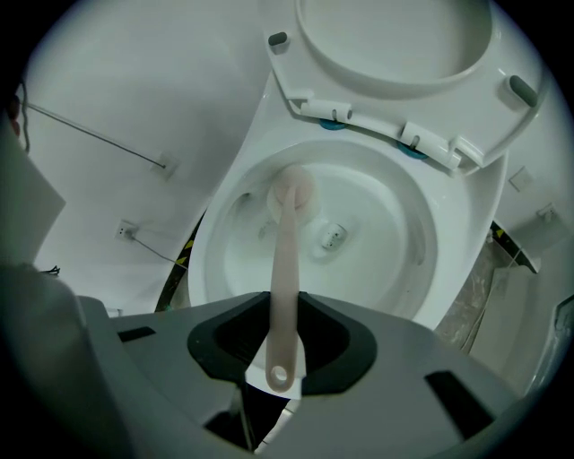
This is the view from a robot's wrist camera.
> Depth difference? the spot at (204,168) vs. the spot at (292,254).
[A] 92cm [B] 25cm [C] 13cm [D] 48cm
D
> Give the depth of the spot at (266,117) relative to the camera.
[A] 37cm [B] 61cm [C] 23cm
C
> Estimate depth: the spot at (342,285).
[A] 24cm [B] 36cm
A
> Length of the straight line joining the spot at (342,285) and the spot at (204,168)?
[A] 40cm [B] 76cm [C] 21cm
B
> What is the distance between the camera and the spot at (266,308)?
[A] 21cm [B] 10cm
B
